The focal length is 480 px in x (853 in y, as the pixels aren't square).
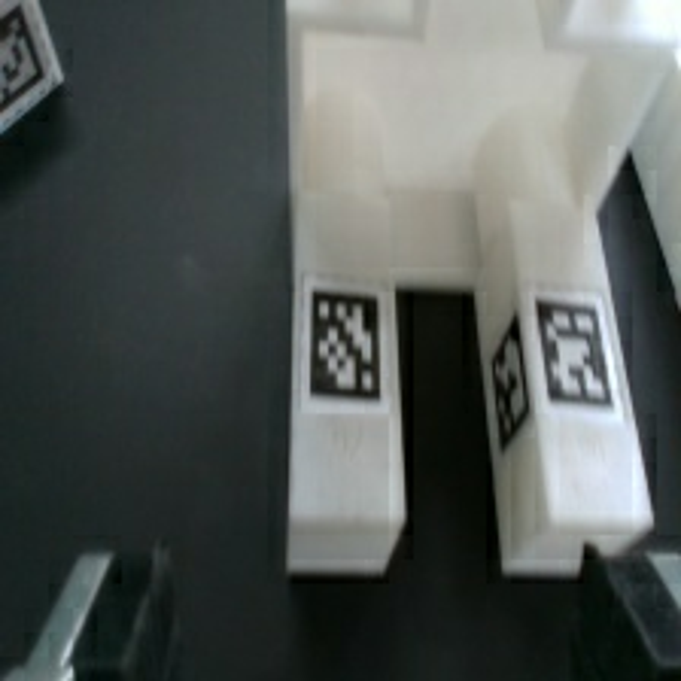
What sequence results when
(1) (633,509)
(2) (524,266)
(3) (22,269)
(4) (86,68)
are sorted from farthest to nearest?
1. (4) (86,68)
2. (3) (22,269)
3. (2) (524,266)
4. (1) (633,509)

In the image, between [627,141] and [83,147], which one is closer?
[627,141]

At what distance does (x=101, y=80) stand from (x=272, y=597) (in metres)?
0.14

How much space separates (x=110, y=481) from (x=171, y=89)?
96 millimetres

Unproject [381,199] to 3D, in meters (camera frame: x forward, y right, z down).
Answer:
(0.155, 0.012, -0.025)

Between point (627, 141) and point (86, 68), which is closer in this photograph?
point (627, 141)

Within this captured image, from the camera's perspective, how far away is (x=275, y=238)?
18.3 cm

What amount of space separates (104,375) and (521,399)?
0.14m

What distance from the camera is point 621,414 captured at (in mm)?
138

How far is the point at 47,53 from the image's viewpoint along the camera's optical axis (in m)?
0.19

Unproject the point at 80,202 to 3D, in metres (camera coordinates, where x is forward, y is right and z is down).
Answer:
(0.181, -0.100, -0.028)

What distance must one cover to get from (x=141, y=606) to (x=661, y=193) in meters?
0.21

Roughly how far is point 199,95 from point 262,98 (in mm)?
26

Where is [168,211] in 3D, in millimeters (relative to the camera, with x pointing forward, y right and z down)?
(183, -67, -27)

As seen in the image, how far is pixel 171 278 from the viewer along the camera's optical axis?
175mm

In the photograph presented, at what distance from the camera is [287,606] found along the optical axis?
0.480 ft

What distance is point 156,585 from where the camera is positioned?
0.07 m

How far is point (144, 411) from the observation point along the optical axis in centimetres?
16.0

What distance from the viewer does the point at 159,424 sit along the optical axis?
159 millimetres

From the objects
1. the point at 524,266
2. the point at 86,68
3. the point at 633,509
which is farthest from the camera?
the point at 86,68

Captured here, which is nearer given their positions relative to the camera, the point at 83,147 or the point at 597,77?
the point at 597,77

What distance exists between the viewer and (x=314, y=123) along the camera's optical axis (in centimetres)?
16.4

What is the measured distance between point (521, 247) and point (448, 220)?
0.04 metres
